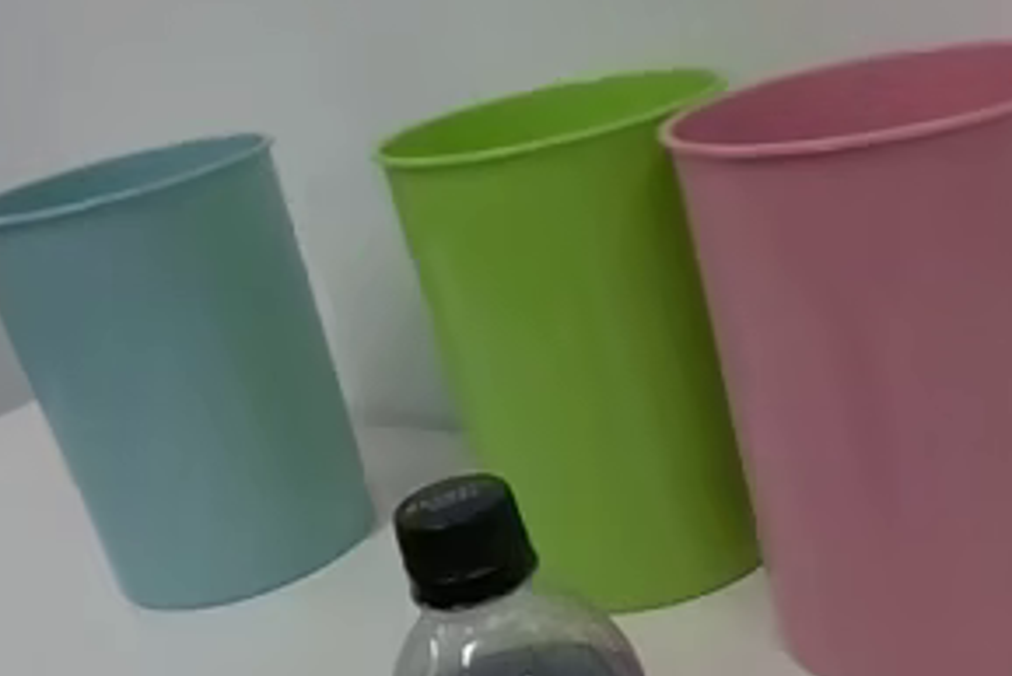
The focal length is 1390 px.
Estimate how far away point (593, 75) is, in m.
0.71
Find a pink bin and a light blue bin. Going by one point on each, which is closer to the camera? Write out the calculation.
Pink bin: pixel (919, 366), depth ≈ 47.8 cm
Light blue bin: pixel (173, 366), depth ≈ 69.0 cm
Comparison: 47.8 < 69.0
Closer to the camera: pink bin
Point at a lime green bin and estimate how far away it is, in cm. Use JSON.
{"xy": [576, 338], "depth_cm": 58.8}
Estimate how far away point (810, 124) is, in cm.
58.1
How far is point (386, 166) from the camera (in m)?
0.59
